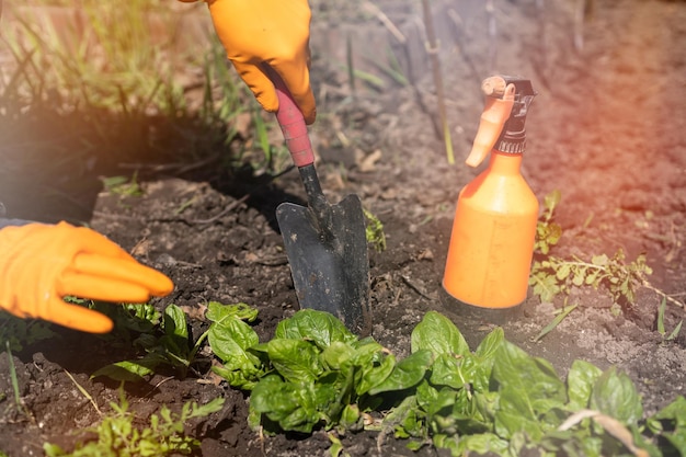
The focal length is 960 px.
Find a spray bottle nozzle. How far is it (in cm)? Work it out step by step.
Location: (502, 116)
Endpoints: (476, 166), (516, 77)
Size in pixels = √((516 - 476)² + (166 - 77)²) = 98 px
True size ≈ 9.2 cm
Distance from the camera = focal length · true size / size in pixels = 960 · 9.2 / 98 = 90.1 cm
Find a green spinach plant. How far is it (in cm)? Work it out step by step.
Location: (157, 346)
Endpoints: (92, 377), (187, 326)
Size in pixels = √((187 - 92)² + (377 - 326)²) = 108 px
True size ≈ 10.5 cm
Distance from the camera = focal length · true size / size in pixels = 960 · 10.5 / 108 = 93.3 cm
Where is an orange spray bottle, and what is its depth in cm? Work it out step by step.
Location: (495, 205)
Endpoints: (484, 306), (509, 78)
Size in pixels = √((509 - 484)² + (306 - 78)²) = 229 px
True size ≈ 22.6 cm
Distance from the camera = focal length · true size / size in pixels = 960 · 22.6 / 229 = 94.7 cm
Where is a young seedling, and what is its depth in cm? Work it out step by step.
Location: (580, 269)
Endpoints: (535, 248), (642, 285)
Size in pixels = √((642 - 535)² + (285 - 248)²) = 113 px
True size ≈ 12.2 cm
Distance from the camera = focal length · true size / size in pixels = 960 · 12.2 / 113 = 103.6 cm
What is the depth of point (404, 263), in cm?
111.3
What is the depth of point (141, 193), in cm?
129.8
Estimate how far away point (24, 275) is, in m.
0.815
